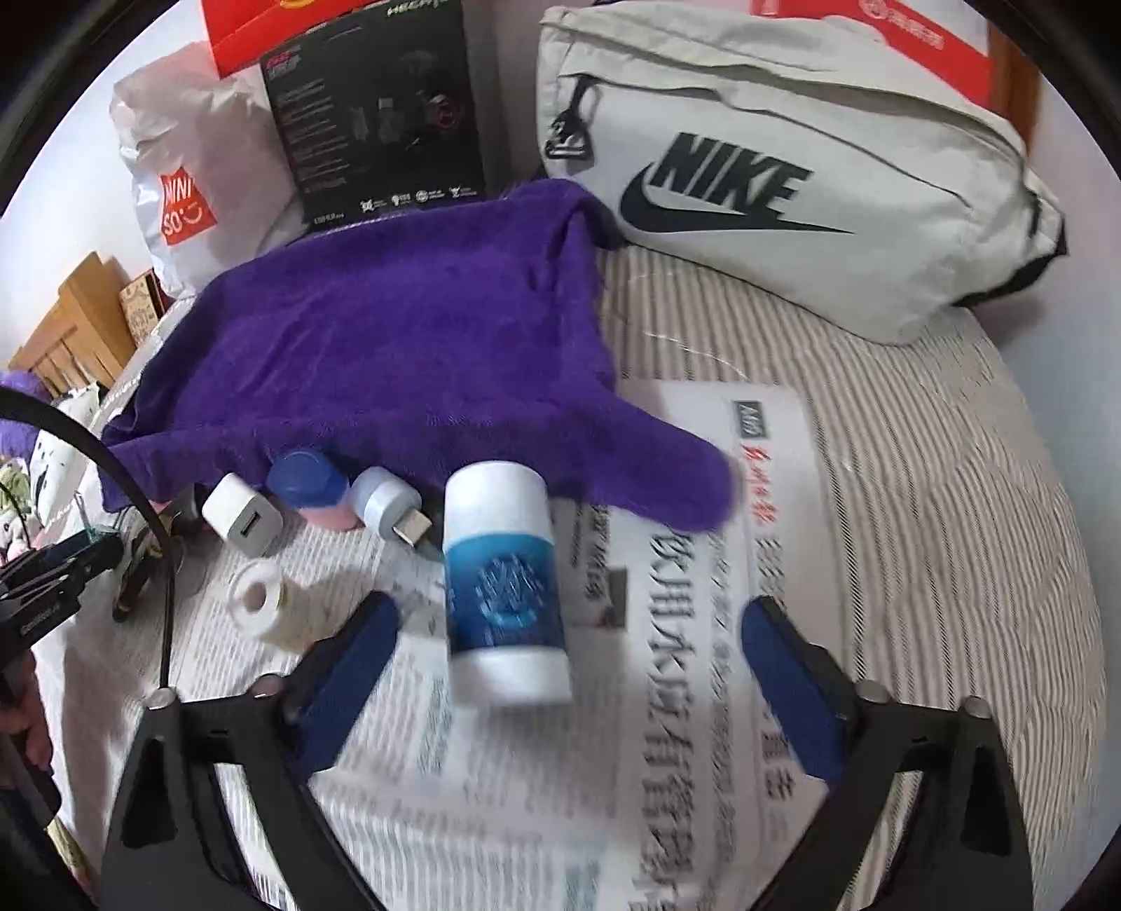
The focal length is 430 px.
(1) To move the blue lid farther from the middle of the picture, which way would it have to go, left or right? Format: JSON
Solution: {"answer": "left"}
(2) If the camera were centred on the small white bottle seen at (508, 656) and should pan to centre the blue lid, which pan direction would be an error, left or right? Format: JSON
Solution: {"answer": "right"}
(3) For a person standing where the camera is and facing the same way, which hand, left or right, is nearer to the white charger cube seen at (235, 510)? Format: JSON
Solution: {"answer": "left"}
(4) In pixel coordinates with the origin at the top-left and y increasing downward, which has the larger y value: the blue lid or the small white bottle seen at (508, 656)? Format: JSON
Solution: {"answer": "the small white bottle"}
